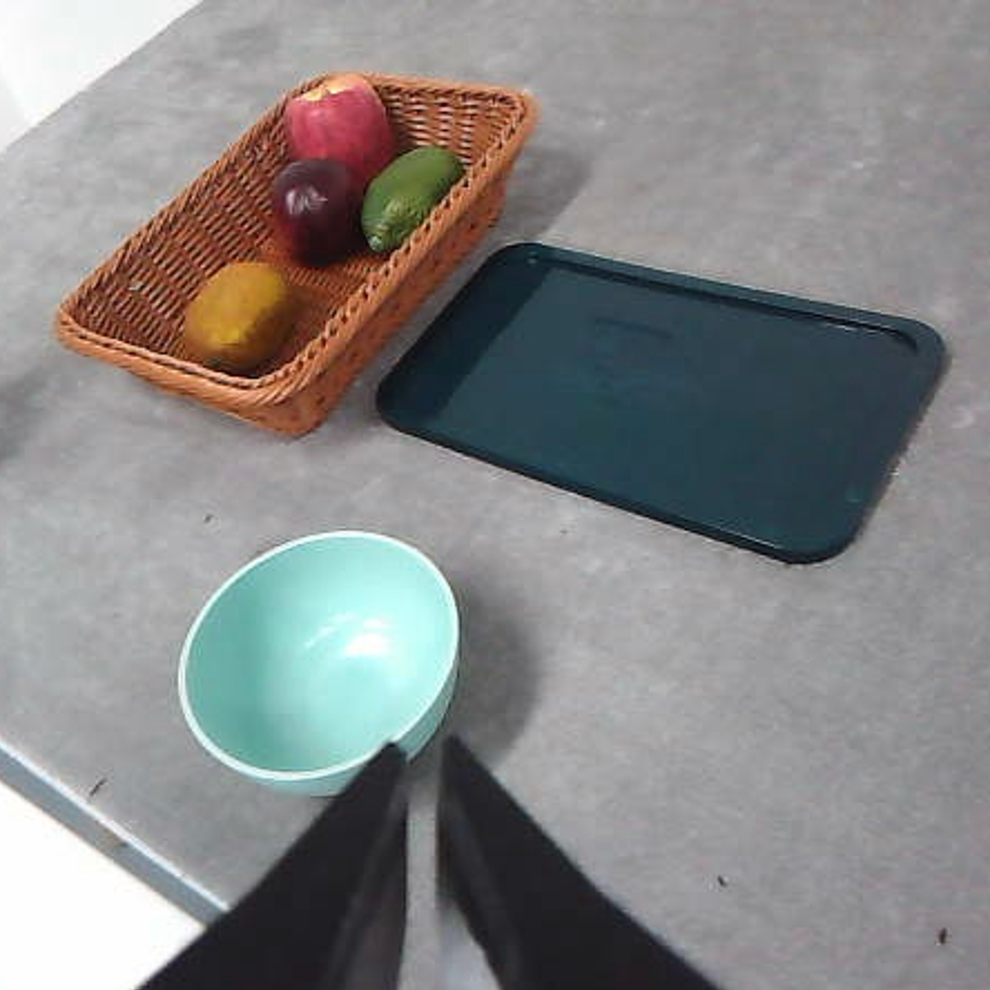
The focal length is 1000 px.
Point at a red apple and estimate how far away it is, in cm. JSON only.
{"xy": [337, 121], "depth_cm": 64.6}
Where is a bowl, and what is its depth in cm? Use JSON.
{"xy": [322, 652], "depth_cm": 45.6}
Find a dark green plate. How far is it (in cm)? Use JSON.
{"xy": [734, 413], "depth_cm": 51.0}
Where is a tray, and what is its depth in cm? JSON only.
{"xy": [119, 317], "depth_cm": 62.2}
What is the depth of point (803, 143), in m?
0.64
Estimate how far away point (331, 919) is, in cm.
8.2
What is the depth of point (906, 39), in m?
0.69
